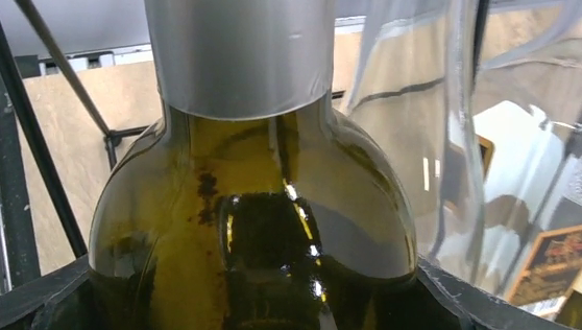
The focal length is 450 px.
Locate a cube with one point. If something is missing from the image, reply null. null
